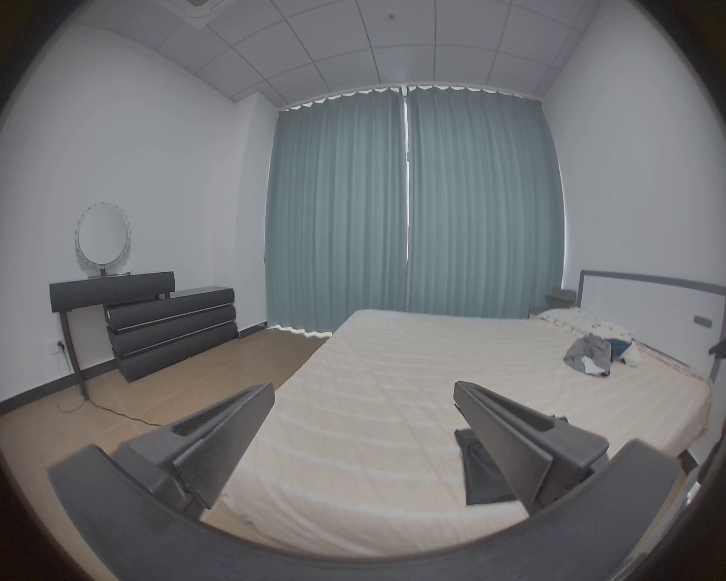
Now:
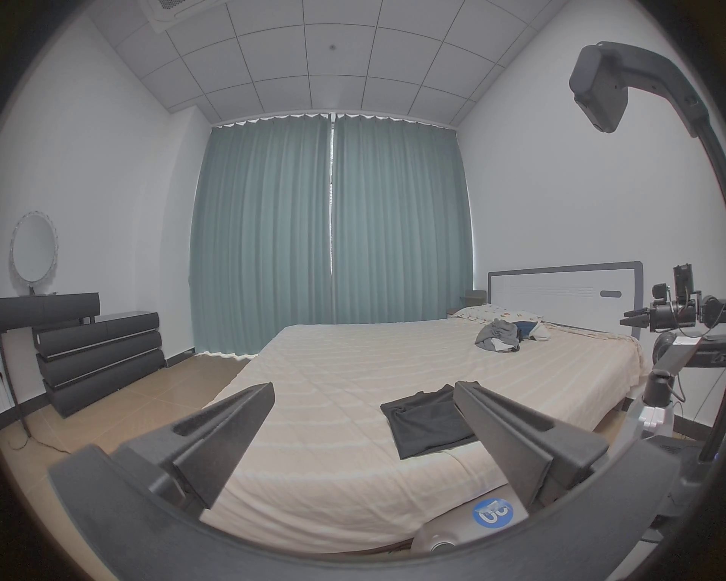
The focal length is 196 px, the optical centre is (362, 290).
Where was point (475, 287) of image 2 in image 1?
[564, 286]
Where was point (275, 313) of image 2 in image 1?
[347, 294]
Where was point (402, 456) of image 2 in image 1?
[468, 502]
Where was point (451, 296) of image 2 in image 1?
[537, 293]
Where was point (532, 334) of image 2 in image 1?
[623, 356]
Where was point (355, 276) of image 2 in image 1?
[433, 262]
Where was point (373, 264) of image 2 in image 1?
[453, 250]
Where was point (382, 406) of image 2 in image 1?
[457, 434]
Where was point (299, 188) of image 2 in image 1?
[373, 167]
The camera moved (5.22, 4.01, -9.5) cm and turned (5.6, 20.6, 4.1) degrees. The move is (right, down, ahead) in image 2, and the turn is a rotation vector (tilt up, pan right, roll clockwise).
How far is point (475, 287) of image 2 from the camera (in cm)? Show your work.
In image 1: (564, 286)
Lens distortion: too large to triangulate
Depth ≈ 216.5 cm
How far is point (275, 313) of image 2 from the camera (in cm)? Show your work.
In image 1: (347, 294)
Lens distortion: small
With the camera's turn undone = (347, 294) rotated by (-5.6, -20.6, -4.1) degrees = (271, 319)
Parallax in y = 319 - 313 = 6 px, too small to triangulate
Depth ≈ 195.1 cm
